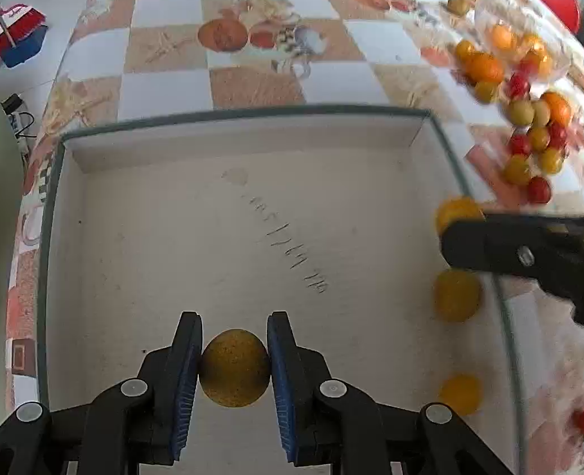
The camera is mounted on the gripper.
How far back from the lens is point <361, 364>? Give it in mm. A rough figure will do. roughly 157 millimeters
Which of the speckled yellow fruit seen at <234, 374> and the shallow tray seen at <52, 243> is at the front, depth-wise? the speckled yellow fruit
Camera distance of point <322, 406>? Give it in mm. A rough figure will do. roughly 77 millimeters
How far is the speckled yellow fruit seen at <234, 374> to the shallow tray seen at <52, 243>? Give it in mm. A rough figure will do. roughly 99 millimeters
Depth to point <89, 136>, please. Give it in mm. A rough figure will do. roughly 148 millimeters
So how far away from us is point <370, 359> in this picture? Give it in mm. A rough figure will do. roughly 159 millimeters
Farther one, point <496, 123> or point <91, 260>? point <496, 123>
